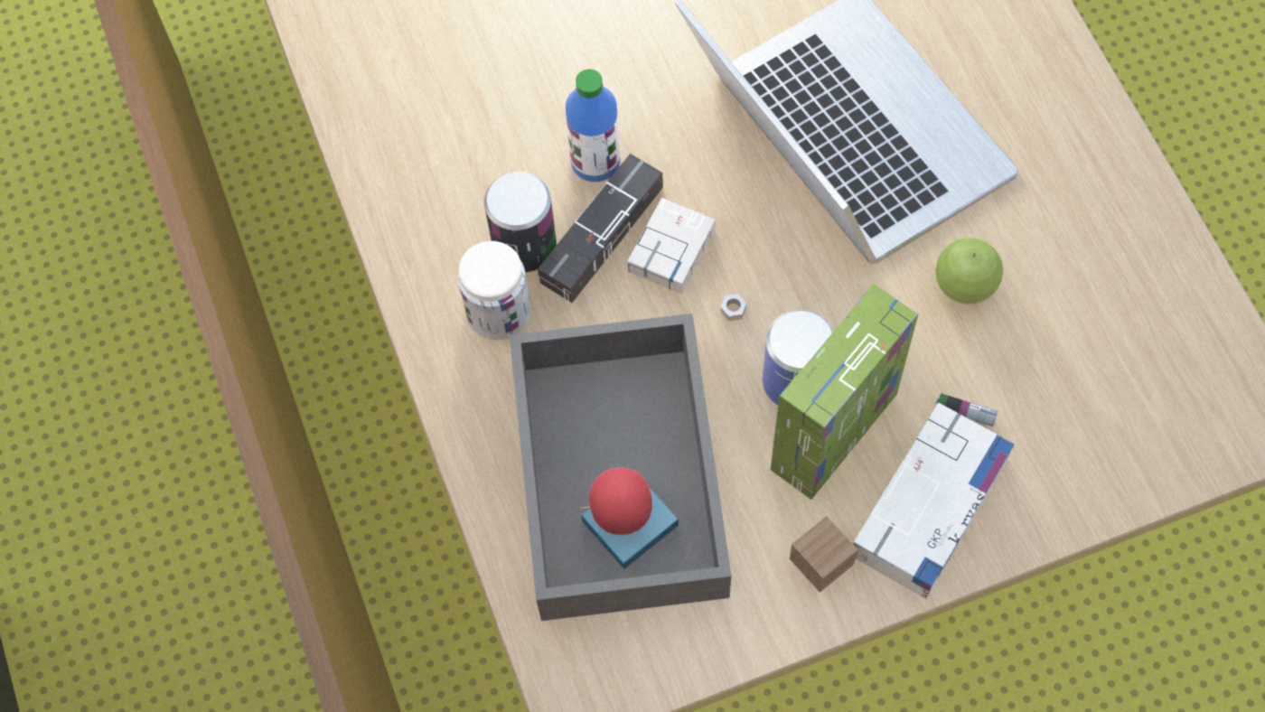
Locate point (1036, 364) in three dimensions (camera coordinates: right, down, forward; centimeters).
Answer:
(44.9, 1.0, 204.7)

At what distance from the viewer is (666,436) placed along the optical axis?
2.018 meters

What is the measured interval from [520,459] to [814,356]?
371mm

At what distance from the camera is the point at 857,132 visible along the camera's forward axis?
216.2 centimetres

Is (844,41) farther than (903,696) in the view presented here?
No

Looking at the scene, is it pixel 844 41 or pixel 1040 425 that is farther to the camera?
pixel 844 41

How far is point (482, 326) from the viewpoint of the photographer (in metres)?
2.043

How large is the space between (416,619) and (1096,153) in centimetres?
116.8

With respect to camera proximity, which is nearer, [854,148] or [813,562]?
[813,562]

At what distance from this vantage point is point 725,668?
1.912 m

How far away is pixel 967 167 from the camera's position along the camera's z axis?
2140 mm

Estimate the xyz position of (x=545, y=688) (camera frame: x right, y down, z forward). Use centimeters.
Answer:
(-9.0, 34.4, 190.7)

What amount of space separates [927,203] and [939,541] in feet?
1.383

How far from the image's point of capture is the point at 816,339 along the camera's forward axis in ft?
6.381

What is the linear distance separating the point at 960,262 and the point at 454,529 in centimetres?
99.3

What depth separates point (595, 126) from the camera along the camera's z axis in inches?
80.63

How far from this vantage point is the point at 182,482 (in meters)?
2.755

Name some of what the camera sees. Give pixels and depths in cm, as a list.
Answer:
- jar (494, 290): 197.7 cm
- battery (969, 409): 200.7 cm
